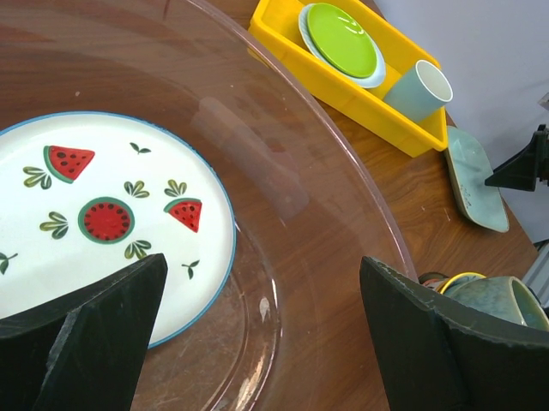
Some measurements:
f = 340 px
What is the lateral distance, with direction, from the gripper tips to the plate at x=107, y=192? Answer: My estimate is 13.7 centimeters to the left.
fingertips to the plate at x=107, y=192, forward component along the gripper's axis only? Answer: Approximately 11.7 centimeters.
